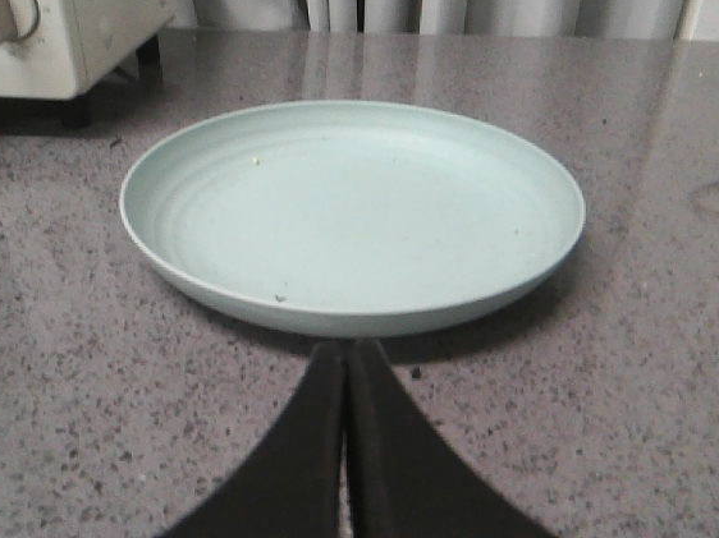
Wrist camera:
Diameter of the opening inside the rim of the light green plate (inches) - 7.7 in
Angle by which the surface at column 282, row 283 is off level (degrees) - 1°
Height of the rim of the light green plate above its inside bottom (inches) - 0.9 in
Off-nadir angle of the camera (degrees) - 56°
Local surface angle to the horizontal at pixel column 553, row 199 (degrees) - 60°
